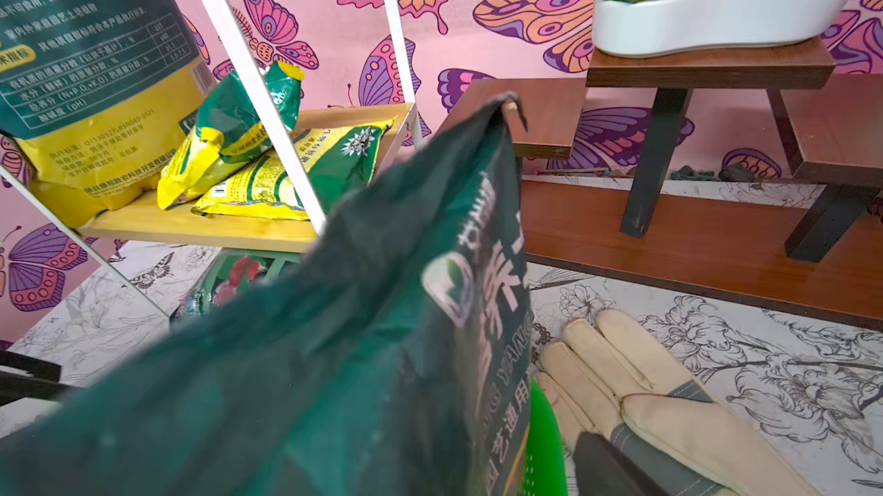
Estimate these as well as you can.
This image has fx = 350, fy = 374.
Prompt: The cream work glove located at <679, 409>: left or right of the hand?
A) left
B) right
Response: B) right

Prompt: In the direction the gripper is pointing, how far off is the cream work glove located at <679, 409>?
A) 4 centimetres
B) 15 centimetres
C) 8 centimetres
Response: B) 15 centimetres

